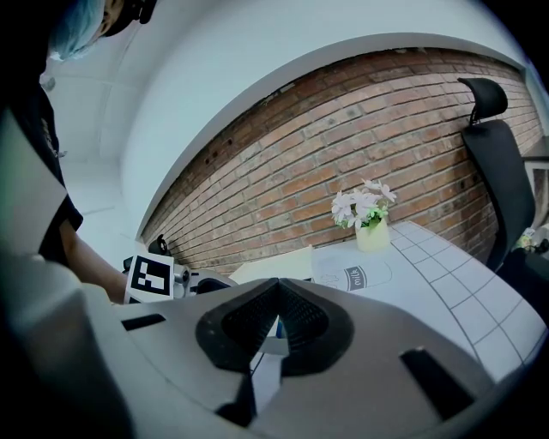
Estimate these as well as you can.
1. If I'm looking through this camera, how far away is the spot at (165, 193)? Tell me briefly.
Roughly 38 inches from the viewpoint.
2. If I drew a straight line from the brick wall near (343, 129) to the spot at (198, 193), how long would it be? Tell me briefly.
Estimated: 34 inches.
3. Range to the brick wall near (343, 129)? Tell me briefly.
16 inches.
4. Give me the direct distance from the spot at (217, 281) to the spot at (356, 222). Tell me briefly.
About 14 inches, straight-line.
